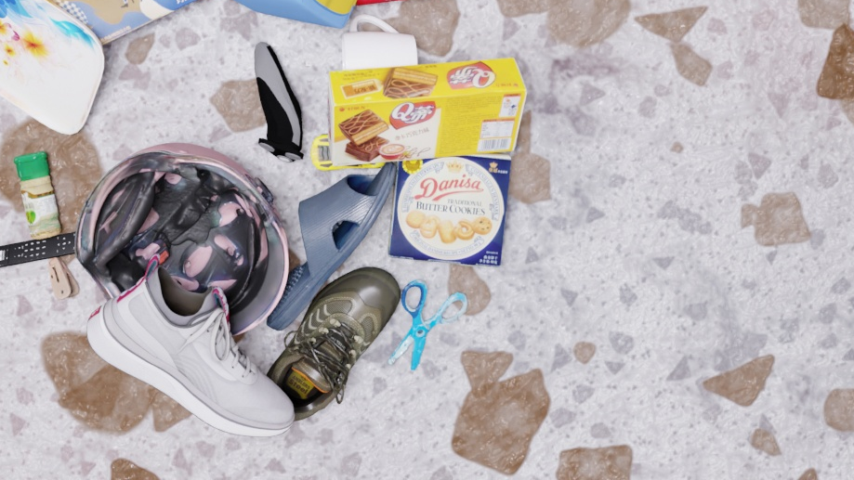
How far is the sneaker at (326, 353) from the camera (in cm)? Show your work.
Edge pixels: (384, 270), (295, 419)
Actual size across the view ≈ 21.6 cm
Apparent size = sqrt((384 - 295)^2 + (419 - 270)^2) = 174 px
Focal length ≈ 850 px
Distance = focal length * actual size / apparent size = 850 * 21.6 / 174 = 105.5 cm
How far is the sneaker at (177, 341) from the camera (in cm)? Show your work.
Edge pixels: (101, 304), (292, 422)
Actual size across the view ≈ 25.5 cm
Apparent size = sqrt((292 - 101)^2 + (422 - 304)^2) = 225 px
Distance = focal length * actual size / apparent size = 850 * 25.5 / 225 = 96.3 cm
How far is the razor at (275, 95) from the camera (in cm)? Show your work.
Edge pixels: (272, 47), (278, 157)
Actual size across the view ≈ 14.1 cm
Apparent size = sqrt((278 - 272)^2 + (157 - 47)^2) = 110 px
Distance = focal length * actual size / apparent size = 850 * 14.1 / 110 = 109.0 cm
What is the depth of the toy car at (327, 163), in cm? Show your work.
Edge pixels: (315, 137), (378, 168)
Actual size across the view ≈ 9.0 cm
Apparent size = sqrt((378 - 315)^2 + (168 - 137)^2) = 70 px
Distance = focal length * actual size / apparent size = 850 * 9.0 / 70 = 109.3 cm
